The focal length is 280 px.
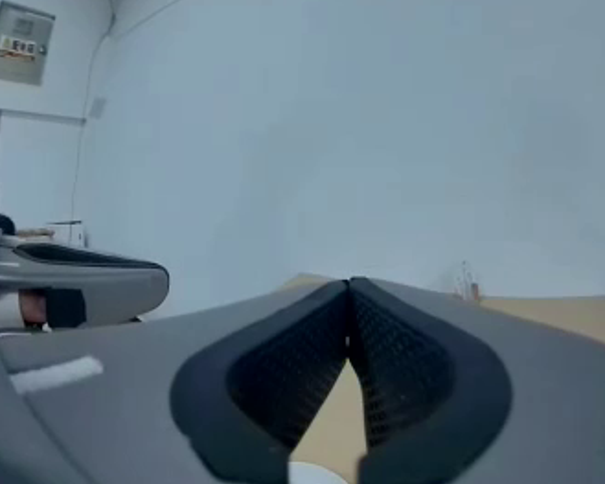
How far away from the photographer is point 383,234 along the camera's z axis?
807 mm

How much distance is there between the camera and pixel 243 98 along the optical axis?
97.6 cm

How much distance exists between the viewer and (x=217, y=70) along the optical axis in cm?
102.2

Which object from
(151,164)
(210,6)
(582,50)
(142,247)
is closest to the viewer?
(582,50)

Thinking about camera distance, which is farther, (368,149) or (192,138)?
(192,138)

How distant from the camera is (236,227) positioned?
3.681 ft

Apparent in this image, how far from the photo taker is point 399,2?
586mm

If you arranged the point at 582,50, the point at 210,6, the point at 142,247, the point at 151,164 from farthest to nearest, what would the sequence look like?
the point at 142,247 → the point at 151,164 → the point at 210,6 → the point at 582,50

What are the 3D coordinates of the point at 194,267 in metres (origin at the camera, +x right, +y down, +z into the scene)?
(-0.498, 0.132, 1.330)

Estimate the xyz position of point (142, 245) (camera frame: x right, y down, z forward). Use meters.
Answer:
(-0.905, 0.060, 1.573)

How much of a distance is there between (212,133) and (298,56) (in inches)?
19.59

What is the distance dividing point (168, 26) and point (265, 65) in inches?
32.88

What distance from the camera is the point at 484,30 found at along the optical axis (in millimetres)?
494

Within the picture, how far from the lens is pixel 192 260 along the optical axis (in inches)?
52.24

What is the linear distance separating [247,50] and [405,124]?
70.7cm

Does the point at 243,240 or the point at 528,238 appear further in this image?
the point at 243,240

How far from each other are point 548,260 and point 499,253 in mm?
136

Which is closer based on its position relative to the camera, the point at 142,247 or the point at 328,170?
the point at 328,170

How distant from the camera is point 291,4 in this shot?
0.775 m

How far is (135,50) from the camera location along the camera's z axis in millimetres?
1382

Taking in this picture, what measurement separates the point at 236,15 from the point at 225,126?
1.593 ft

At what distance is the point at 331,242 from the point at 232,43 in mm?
891

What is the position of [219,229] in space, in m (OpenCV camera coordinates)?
(-0.341, -0.044, 1.178)
